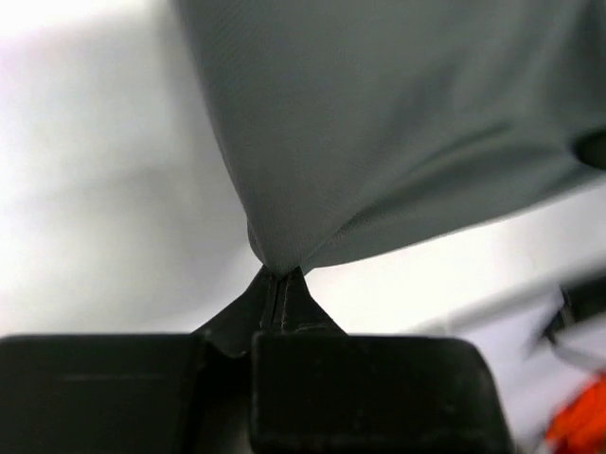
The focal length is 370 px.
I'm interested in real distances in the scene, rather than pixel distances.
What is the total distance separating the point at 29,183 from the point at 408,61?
168 millimetres

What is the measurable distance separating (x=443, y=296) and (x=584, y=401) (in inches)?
18.78

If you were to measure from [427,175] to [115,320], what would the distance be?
0.183m

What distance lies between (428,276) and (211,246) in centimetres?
17.0

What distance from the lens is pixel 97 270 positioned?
7.18 inches

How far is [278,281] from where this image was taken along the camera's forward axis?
0.393ft

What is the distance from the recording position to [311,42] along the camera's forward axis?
0.147 metres

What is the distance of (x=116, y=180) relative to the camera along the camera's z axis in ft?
0.529

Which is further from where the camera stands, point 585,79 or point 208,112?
point 585,79

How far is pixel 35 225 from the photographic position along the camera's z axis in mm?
159

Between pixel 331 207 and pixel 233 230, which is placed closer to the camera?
pixel 331 207

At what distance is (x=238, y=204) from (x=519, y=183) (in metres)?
0.146

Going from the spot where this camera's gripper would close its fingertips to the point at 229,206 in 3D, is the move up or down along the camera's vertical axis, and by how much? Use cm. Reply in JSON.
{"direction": "up", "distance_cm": 2.9}

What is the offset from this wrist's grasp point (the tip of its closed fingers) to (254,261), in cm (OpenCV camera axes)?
(-1.9, 0.1, 6.6)

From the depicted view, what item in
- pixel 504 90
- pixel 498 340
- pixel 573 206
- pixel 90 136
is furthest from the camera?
pixel 498 340

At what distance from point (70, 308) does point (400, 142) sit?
0.185 metres

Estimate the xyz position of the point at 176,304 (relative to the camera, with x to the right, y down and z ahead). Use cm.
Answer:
(-6.8, 4.2, 21.2)

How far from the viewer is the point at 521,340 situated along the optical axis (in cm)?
40.7

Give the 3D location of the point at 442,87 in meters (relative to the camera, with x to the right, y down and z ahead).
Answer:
(0.069, -0.068, 0.174)

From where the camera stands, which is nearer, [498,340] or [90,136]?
[90,136]

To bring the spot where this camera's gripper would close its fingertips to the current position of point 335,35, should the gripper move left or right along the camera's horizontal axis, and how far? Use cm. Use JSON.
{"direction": "right", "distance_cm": 2.1}

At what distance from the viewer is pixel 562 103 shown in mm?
198

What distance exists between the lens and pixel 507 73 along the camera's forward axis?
18.2 centimetres

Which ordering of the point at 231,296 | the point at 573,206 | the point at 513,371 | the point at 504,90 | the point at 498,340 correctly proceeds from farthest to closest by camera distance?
1. the point at 513,371
2. the point at 498,340
3. the point at 573,206
4. the point at 231,296
5. the point at 504,90

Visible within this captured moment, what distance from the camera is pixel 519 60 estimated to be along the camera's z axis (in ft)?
0.596

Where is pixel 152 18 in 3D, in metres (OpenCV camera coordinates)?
(-0.052, -0.077, 0.133)

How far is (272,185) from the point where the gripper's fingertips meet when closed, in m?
0.042
